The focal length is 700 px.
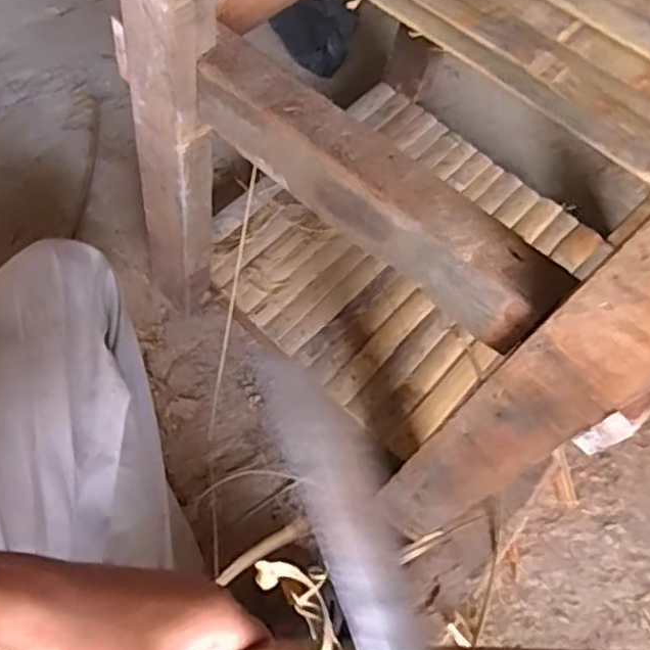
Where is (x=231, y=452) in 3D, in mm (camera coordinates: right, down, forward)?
(-109, 140, 798)

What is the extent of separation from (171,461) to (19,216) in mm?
390

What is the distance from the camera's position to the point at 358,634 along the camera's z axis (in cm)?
31.7

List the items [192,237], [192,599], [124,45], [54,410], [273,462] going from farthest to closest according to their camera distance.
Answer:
1. [273,462]
2. [192,237]
3. [54,410]
4. [124,45]
5. [192,599]

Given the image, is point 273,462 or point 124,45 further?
point 273,462

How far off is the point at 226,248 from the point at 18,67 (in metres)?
0.48

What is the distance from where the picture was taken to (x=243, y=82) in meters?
0.48

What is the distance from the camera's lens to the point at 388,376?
77.4 centimetres

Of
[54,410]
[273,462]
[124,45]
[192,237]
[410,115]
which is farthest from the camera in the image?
[410,115]

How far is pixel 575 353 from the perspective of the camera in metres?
0.41

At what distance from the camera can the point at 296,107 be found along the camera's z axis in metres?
0.47

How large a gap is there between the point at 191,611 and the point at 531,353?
237mm

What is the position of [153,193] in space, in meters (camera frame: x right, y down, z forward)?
(-0.161, -0.123, 0.633)

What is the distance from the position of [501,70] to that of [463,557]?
474 mm

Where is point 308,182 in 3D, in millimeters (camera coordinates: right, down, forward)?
(-14, -102, 491)

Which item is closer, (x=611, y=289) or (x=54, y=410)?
(x=611, y=289)

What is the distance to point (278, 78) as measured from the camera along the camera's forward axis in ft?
1.56

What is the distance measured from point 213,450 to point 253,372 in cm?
10.0

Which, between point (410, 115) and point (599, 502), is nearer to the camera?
point (599, 502)

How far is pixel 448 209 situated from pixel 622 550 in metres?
0.53

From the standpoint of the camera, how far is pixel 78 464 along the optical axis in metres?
0.56

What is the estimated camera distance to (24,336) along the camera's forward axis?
542mm

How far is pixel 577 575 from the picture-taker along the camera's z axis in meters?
0.80
